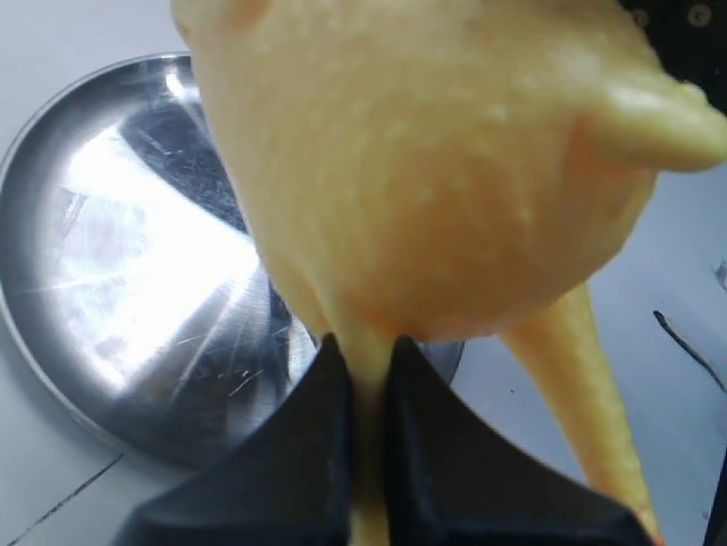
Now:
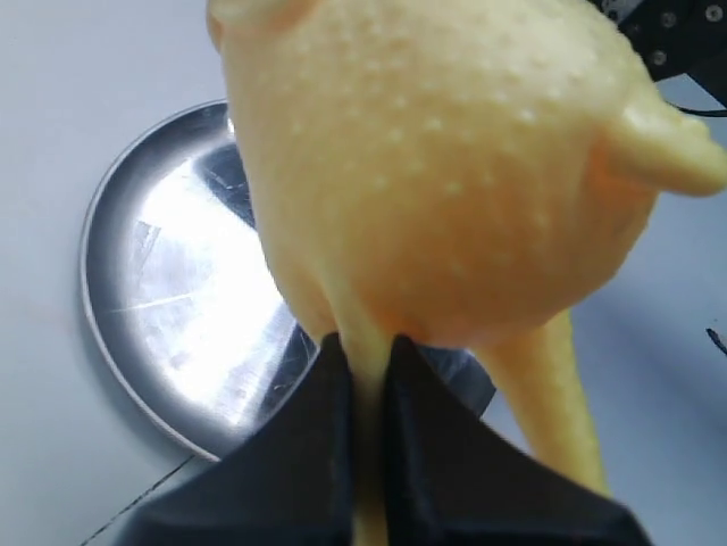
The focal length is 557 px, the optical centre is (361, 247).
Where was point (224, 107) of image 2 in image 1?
[162, 64]
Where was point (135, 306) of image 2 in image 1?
[55, 285]
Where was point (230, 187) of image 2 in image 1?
[168, 152]
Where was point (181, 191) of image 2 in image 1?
[110, 155]
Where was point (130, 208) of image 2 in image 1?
[50, 173]
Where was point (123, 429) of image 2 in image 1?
[40, 426]
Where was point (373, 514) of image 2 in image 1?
on the gripper
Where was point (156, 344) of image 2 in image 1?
[79, 328]
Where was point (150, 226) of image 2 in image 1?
[74, 194]
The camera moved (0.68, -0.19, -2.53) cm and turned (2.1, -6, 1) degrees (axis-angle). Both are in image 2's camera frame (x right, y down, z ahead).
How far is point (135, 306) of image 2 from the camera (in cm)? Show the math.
Match in image 1: (55, 285)
Lens distortion: small
With the camera's turn undone = (55, 285) rotated by (-2.1, 6, -1) degrees = (127, 308)
Shift in x = 127 − 135 = -8 px, too small to triangulate
Depth by eye ≈ 29.3 cm
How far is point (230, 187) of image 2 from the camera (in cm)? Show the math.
Match in image 1: (168, 152)
Lens distortion: small
With the camera's turn undone = (168, 152) rotated by (-2.1, 6, -1) degrees = (231, 178)
Shift in y = 178 − 187 = -9 px, too small to triangulate
Depth by eye ≈ 35.4 cm
